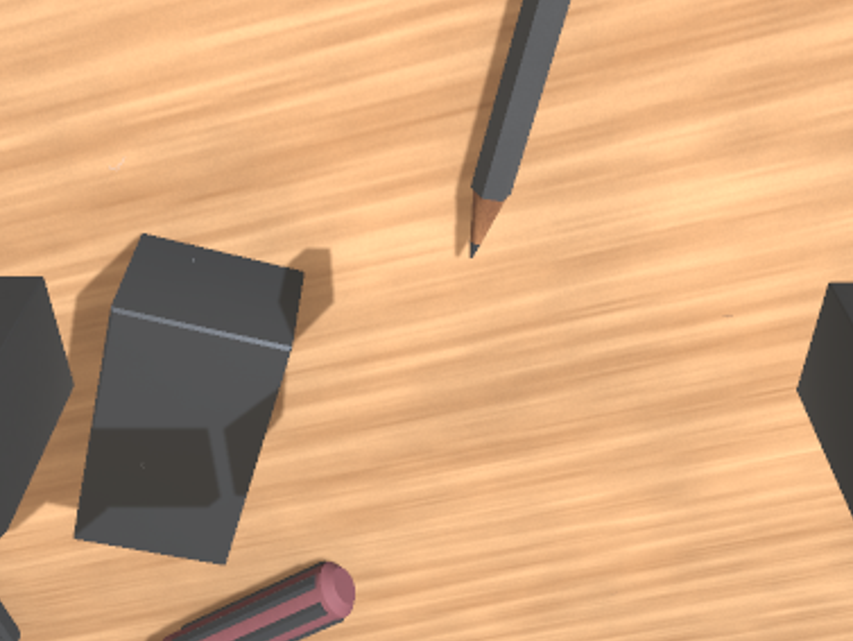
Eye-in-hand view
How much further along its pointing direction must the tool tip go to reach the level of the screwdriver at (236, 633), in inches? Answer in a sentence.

In the gripper's forward direction, the gap from the tips to the screwdriver at (236, 633) measures 3.9 in.

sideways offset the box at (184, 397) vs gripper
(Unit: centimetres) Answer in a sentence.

I need to move sideways to line up with the box at (184, 397), and the move is 6.3 cm left.

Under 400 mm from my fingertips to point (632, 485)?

Yes.

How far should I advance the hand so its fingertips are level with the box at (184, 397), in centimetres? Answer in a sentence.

The approach depth from the fingertips to the box at (184, 397) is about 8.3 cm.

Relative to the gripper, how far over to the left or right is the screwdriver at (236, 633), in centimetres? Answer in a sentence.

The off-center distance of the screwdriver at (236, 633) from the gripper centerline is 6.8 cm left.

